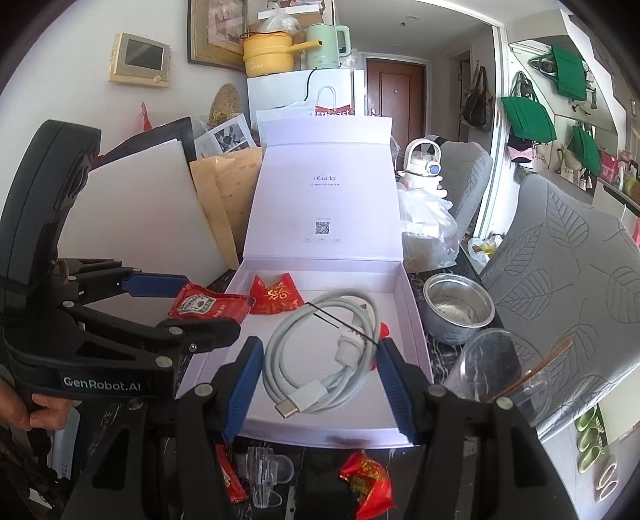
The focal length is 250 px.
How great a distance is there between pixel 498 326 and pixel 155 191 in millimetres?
542

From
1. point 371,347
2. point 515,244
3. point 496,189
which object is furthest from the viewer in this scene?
point 496,189

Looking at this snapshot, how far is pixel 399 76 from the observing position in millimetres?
2668

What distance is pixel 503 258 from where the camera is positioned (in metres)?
0.422

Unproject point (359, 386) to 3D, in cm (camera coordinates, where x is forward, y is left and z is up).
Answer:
(10.3, -1.8, -5.0)

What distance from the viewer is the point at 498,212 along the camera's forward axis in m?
1.633

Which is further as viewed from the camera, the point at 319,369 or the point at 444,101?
the point at 444,101

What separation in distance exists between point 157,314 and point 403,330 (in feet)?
1.139

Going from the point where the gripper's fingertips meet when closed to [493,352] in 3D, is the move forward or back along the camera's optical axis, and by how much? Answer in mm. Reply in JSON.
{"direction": "forward", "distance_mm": 21}

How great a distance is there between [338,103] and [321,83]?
119mm

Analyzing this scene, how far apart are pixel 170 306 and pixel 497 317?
19.90 inches

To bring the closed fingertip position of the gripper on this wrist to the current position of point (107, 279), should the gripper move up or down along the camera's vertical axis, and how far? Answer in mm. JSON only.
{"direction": "up", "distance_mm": 35}

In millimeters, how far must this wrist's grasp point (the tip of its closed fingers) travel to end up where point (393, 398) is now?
54

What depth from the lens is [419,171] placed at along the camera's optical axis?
1.548 ft

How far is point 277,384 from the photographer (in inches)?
4.17

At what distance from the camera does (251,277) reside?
35.4 cm

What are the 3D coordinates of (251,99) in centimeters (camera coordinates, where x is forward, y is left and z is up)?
(85.1, 29.5, 78.7)

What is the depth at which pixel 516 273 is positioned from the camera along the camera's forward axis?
0.379 m

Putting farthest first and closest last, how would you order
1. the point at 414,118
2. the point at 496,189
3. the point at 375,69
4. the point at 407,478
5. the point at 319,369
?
the point at 414,118 > the point at 375,69 > the point at 496,189 > the point at 319,369 > the point at 407,478

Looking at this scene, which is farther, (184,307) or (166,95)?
(166,95)

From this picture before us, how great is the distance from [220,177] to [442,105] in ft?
11.610

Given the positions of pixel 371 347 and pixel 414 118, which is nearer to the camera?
pixel 371 347

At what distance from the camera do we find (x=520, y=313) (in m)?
0.346

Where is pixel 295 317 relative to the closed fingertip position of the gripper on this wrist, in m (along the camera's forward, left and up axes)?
(0.003, 0.013, 0.014)

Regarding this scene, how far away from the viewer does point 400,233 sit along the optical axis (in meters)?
0.329

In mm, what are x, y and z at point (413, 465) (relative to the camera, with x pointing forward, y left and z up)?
(165, -88, -175)

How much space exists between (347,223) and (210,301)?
23.1cm
